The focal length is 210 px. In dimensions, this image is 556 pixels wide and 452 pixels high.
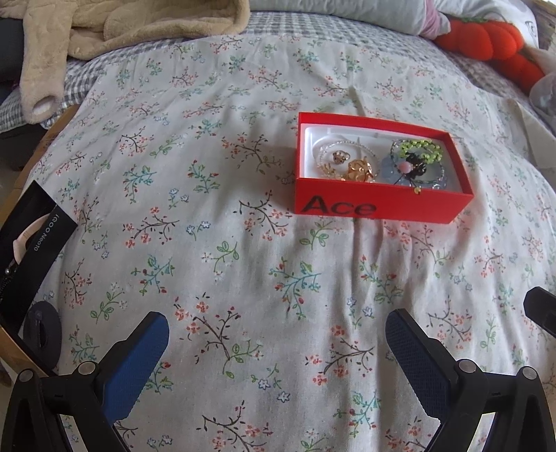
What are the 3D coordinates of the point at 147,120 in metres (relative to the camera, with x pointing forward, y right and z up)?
(0.332, -0.208, 0.179)

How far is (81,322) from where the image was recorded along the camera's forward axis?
0.190m

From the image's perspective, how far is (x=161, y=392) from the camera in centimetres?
16.8

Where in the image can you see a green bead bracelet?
[422,151]

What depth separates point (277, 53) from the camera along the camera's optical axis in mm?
390

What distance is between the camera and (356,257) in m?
0.238

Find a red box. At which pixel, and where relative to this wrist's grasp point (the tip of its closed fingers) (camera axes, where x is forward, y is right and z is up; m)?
(375, 205), offset (0.108, 0.097, 0.063)

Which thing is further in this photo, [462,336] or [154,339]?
[462,336]

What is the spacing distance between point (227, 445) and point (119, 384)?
15.3 centimetres

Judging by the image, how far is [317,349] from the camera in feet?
0.644

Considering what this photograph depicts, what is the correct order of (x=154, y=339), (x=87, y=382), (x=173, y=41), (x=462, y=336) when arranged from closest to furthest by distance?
(x=87, y=382) → (x=154, y=339) → (x=462, y=336) → (x=173, y=41)

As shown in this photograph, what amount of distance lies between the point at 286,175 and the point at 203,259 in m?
0.131

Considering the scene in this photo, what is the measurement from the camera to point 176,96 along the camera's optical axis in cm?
37.2

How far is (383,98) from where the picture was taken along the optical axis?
0.377 metres

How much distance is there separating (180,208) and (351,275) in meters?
0.188

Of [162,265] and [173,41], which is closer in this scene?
[162,265]

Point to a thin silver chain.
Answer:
(348, 142)

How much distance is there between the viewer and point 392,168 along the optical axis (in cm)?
23.9

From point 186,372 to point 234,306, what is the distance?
74 millimetres

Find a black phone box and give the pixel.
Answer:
(31,239)

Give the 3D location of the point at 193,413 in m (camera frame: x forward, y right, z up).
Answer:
(0.162, -0.071, -0.149)
